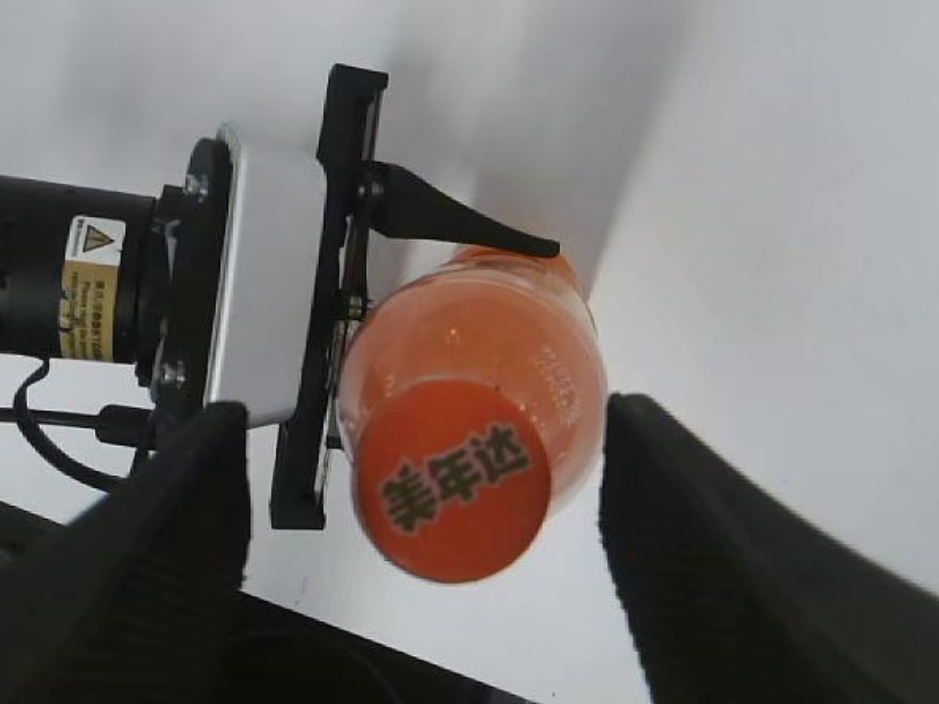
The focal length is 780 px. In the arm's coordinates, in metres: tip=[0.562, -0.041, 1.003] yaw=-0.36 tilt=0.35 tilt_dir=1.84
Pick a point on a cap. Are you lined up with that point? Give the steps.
Cap: at (452, 508)
Where the gripper would land: (427, 457)
Error right in the image ≈ 0.005 m
Error up in the image ≈ -0.005 m
Image right, in the arm's axes = (cos(yaw), sin(yaw)) = (cos(-0.36), sin(-0.36)) = (0.936, -0.352)
Image up, in the arm's axes = (-sin(yaw), cos(yaw)) = (0.352, 0.936)
Move = error right × image right + error up × image up = 0.005 × (0.936, -0.352) + (-0.005) × (0.352, 0.936) = (0.003, -0.006) m
New position = tip + move = (0.562, -0.041) + (0.003, -0.006) = (0.565, -0.047) m
Distance to move = √(0.003² + (-0.006)²) = 0.007 m
Lined up (within 0.02 m)? 0.007 < 0.02, so yes
